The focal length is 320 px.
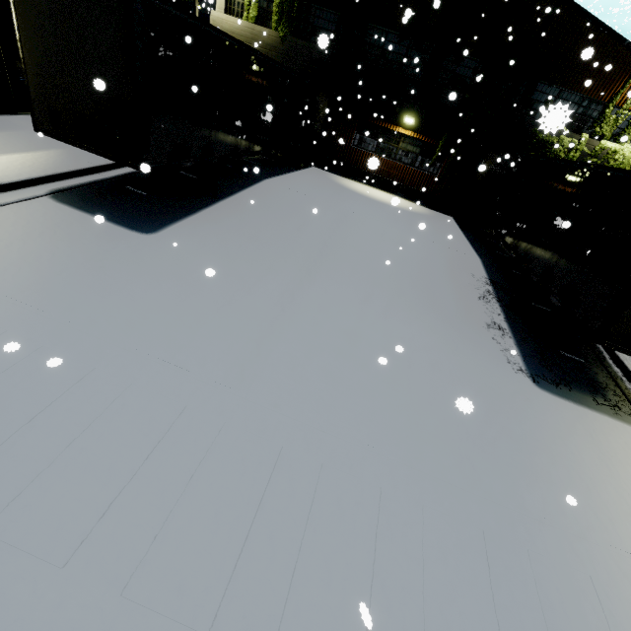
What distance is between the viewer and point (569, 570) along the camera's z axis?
3.98 meters

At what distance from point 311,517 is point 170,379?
2646 millimetres

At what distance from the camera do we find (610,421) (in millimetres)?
6586

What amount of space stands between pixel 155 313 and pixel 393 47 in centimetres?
1874

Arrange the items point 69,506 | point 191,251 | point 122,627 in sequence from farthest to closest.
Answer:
1. point 191,251
2. point 69,506
3. point 122,627

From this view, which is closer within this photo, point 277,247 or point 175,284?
point 175,284

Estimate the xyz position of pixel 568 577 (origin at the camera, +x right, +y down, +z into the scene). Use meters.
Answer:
(3.13, 3.24, 3.91)

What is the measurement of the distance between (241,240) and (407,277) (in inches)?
193

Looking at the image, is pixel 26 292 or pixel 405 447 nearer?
pixel 405 447

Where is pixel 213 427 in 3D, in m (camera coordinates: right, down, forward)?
(-1.35, 1.48, 4.17)

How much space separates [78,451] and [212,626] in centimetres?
226

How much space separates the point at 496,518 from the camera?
4246mm

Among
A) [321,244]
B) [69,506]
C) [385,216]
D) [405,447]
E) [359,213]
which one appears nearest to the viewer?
[69,506]

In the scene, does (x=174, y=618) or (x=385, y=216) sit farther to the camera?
(x=385, y=216)

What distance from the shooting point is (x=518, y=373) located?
277 inches

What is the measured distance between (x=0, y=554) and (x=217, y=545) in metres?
1.83

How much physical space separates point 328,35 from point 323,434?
20475mm

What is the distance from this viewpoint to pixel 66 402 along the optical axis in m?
3.91

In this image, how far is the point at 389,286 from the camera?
8.64m

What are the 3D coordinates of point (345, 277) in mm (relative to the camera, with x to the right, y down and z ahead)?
(796, -1005, 8352)

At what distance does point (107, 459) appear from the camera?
355cm

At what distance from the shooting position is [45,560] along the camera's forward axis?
9.21 ft

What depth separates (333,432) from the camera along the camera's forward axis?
4598 millimetres
